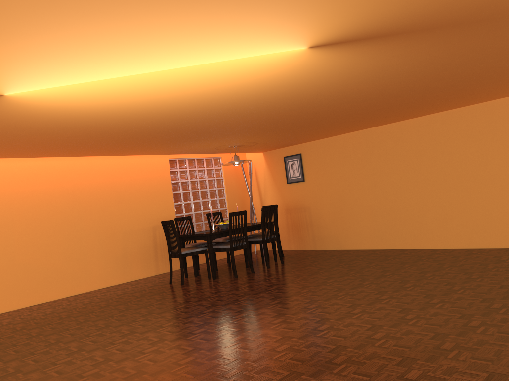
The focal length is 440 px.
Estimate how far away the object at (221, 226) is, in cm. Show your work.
Endpoints: (213, 227), (229, 225)
Physical size ≈ 22.3 cm
Size in pixels = √((229 − 213)² + (227 − 225)²) = 16 px
Depth = focal length × physical size / size in pixels = 440 × 22.3 / 16 = 613.2 cm
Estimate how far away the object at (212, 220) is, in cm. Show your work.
Endpoints: (211, 207), (213, 231)
Physical size ≈ 31.0 cm
Size in pixels = √((213 − 211)² + (231 − 207)²) = 24 px
Depth = focal length × physical size / size in pixels = 440 × 31.0 / 24 = 568.3 cm
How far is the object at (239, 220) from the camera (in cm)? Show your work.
Endpoints: (236, 203), (239, 225)
Physical size ≈ 32.5 cm
Size in pixels = √((239 − 236)² + (225 − 203)²) = 22 px
Depth = focal length × physical size / size in pixels = 440 × 32.5 / 22 = 650.0 cm
